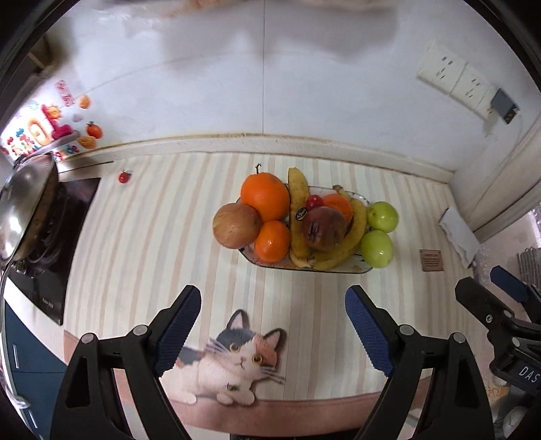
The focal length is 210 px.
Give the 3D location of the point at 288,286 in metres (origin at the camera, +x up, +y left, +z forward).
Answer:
(-0.092, -0.027, 0.327)

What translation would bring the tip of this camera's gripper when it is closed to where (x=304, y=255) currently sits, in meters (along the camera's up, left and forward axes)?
(-0.003, -0.047, 0.170)

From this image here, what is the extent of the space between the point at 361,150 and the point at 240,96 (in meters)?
0.281

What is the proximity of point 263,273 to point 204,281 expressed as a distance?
10.0 centimetres

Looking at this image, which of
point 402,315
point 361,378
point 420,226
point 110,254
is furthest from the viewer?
point 420,226

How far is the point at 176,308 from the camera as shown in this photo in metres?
0.088

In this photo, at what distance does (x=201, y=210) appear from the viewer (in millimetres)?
379

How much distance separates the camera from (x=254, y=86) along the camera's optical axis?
299 mm

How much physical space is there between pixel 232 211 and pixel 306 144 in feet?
0.795

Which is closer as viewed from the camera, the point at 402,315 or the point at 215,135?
the point at 402,315

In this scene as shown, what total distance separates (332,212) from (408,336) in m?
0.221

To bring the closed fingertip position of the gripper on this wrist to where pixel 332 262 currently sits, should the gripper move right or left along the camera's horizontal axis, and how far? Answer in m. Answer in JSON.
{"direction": "right", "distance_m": 0.092}

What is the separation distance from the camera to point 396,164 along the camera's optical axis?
16.80 inches

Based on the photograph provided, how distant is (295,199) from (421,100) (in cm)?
32.7

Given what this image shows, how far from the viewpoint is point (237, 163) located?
0.427 m

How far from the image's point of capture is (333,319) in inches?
12.00

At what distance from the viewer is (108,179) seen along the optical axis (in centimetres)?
40.7

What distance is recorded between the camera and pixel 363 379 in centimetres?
25.7

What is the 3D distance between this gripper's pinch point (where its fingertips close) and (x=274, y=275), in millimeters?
206

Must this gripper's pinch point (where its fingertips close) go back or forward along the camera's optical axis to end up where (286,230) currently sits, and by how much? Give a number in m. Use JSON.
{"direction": "forward", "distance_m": 0.172}

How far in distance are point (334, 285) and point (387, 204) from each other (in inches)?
6.47

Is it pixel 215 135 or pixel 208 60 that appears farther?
pixel 215 135

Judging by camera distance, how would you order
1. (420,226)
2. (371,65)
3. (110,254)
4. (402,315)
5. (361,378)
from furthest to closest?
1. (420,226)
2. (110,254)
3. (402,315)
4. (361,378)
5. (371,65)

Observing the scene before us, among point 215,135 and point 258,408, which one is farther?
point 215,135

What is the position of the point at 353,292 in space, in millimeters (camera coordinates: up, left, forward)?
(-35, -45, 105)

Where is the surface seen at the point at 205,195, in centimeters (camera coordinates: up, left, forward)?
(6.7, 13.1, 39.2)

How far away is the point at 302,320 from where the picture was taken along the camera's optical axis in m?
0.303
